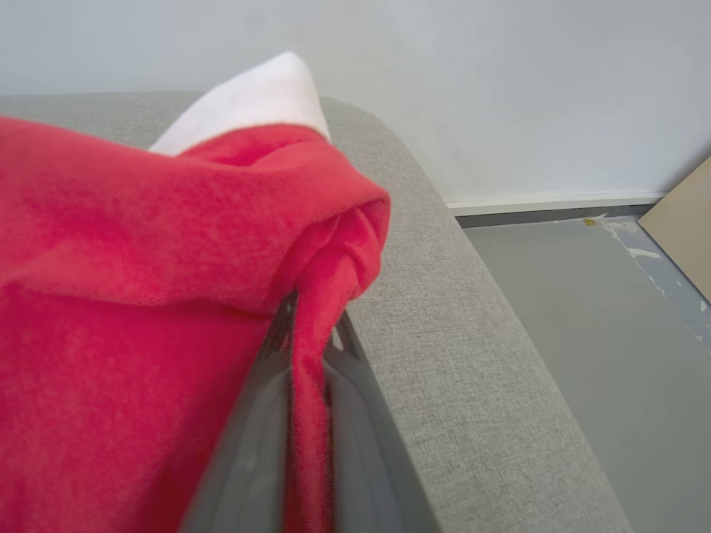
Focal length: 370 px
Between point <575, 113> and point <486, 495>, the object deeper in the scene is point <575, 113>.
Of the pair point <676, 325> and point <546, 503>, the one farther out is point <676, 325>.
The camera sees point <419, 276> at a depth of 8 inches.
The camera's distance to point <646, 95> comes out to 23 inches.
